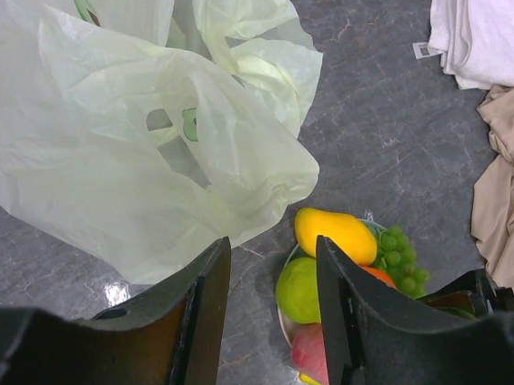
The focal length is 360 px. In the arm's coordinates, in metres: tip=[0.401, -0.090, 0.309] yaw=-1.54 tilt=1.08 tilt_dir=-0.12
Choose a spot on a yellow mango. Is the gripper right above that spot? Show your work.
Yellow mango: pixel (345, 228)
Going straight down, the gripper lands at: (207, 259)
Offset right in the picture ≈ 0.152 m
Offset up in the picture ≈ 0.033 m
Picture right, in the arm's axes = (cos(yaw), sin(yaw)) = (cos(-1.54), sin(-1.54)) = (0.031, -1.000)
Picture up, in the arm's axes = (-sin(yaw), cos(yaw)) = (1.000, 0.031)
Move = offset right * picture right + offset up * picture up = 0.152 * (0.031, -1.000) + 0.033 * (1.000, 0.031) = (0.038, -0.151) m
New position = tip + move = (0.401, -0.090) + (0.038, -0.151) = (0.439, -0.241) m
Distance to move = sqrt(0.038^2 + (-0.151)^2) = 0.156 m
Lined up (within 0.02 m)? 0.156 >= 0.02, so no
